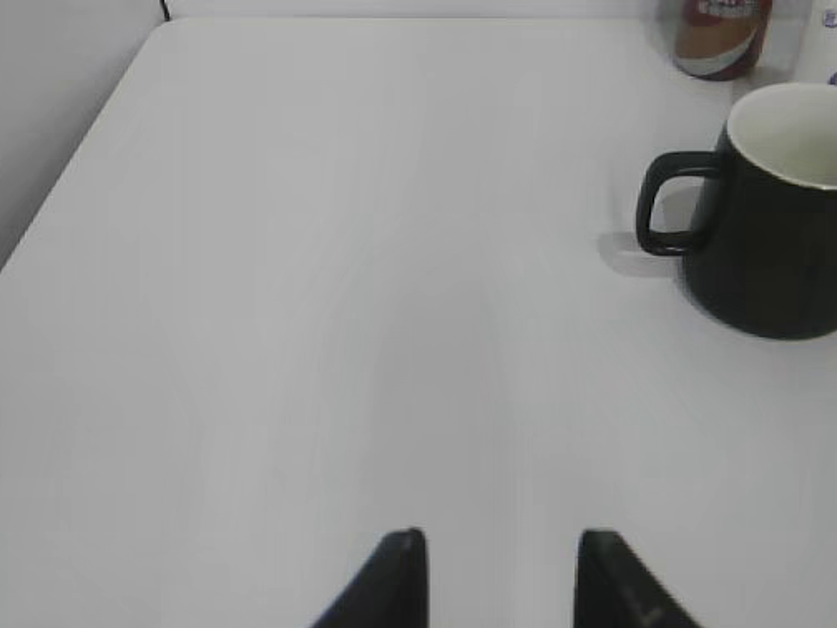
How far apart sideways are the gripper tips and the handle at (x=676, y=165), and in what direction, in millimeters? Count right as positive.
87

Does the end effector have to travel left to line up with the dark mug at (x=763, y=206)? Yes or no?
No.

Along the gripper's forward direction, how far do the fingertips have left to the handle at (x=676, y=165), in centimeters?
29

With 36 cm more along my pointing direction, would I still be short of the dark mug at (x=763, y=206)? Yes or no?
No.

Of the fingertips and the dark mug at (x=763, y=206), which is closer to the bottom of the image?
The fingertips.

